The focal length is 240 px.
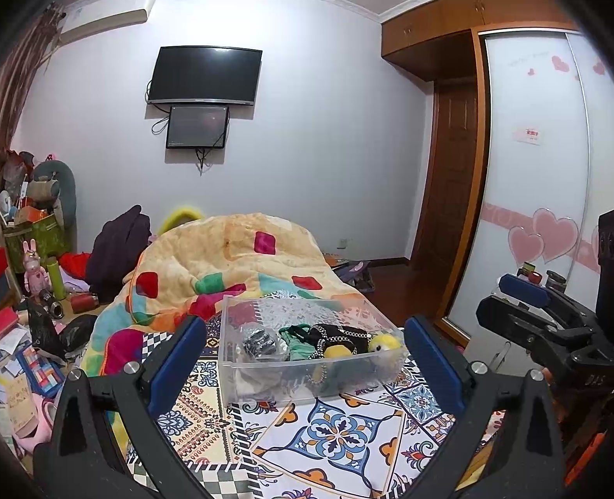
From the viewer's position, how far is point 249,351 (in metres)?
0.252

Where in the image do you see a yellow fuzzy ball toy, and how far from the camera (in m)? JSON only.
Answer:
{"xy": [385, 343], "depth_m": 0.309}

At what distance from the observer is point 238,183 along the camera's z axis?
1582mm

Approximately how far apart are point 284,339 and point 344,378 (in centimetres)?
13.4

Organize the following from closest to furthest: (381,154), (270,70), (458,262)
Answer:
(458,262), (270,70), (381,154)

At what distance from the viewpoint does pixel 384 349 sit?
30.4 centimetres

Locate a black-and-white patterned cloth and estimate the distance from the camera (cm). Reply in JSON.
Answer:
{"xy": [337, 336], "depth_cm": 33.1}

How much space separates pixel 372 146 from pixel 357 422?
6.711 ft

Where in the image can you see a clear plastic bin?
[267, 377]

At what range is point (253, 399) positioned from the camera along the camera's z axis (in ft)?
0.809

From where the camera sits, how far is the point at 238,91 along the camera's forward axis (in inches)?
50.27

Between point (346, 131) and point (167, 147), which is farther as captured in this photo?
point (346, 131)

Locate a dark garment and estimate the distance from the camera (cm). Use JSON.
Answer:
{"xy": [119, 247], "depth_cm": 68.7}

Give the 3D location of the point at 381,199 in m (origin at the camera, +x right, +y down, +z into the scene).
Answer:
(0.688, -0.461, 2.111)

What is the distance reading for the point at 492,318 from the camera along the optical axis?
10.3 centimetres

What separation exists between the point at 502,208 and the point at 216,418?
144.5 centimetres

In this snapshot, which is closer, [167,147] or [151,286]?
[151,286]

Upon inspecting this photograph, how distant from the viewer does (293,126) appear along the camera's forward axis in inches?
62.06

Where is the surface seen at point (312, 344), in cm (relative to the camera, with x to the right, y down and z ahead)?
(0.9, 14.3, 34.4)

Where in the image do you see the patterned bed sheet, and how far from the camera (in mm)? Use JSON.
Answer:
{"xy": [337, 437], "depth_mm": 210}

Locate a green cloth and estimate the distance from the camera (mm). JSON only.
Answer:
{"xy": [300, 346], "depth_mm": 338}

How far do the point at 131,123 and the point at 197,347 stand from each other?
1.754 metres

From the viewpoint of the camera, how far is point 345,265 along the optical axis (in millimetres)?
1703
